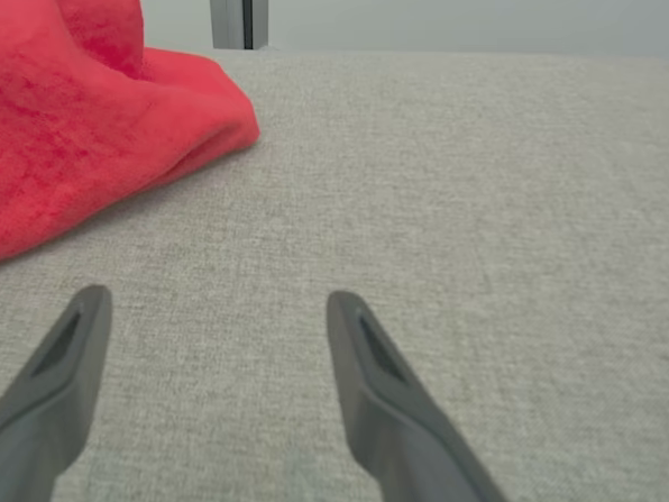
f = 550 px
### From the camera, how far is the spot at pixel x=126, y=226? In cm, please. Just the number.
19.1

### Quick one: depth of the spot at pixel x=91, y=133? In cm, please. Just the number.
17.5

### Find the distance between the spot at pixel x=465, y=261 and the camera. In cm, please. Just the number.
19.2

